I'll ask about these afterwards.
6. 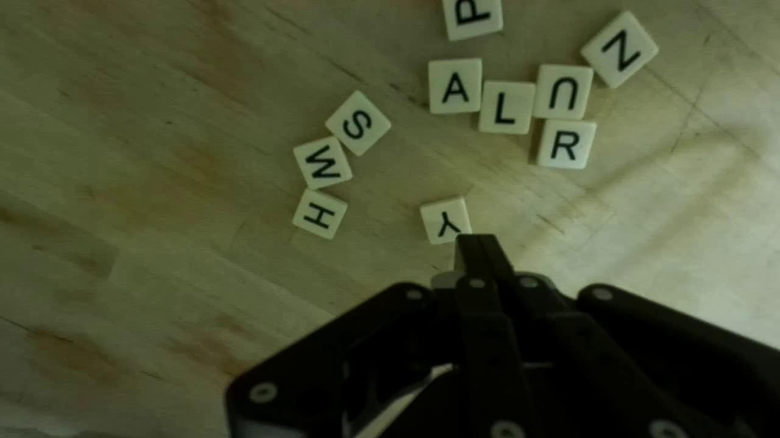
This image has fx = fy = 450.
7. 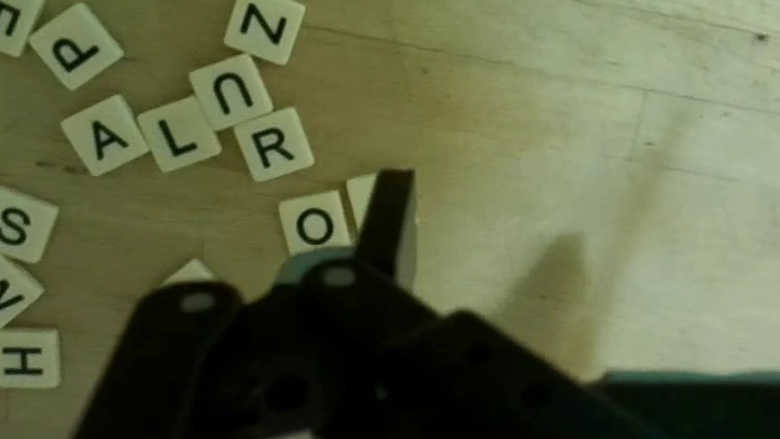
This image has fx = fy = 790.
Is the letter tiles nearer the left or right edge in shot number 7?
Left.

